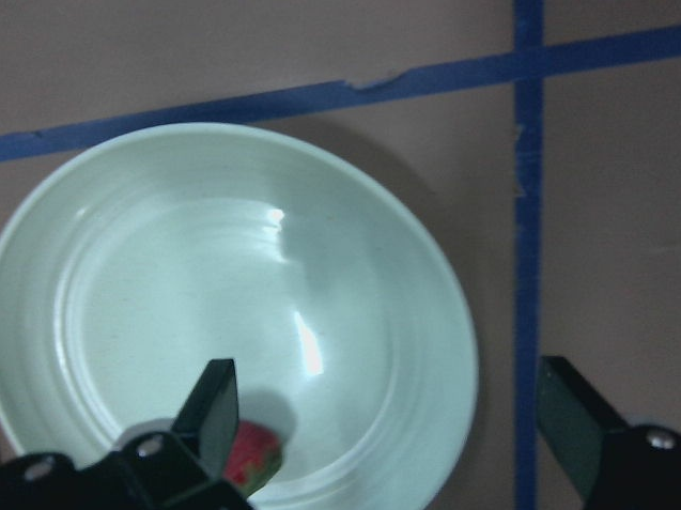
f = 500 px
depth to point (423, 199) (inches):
7
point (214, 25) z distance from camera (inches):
7
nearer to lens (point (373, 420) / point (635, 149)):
point (635, 149)
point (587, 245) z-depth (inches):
7
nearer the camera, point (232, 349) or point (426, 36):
point (426, 36)
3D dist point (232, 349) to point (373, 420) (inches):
3
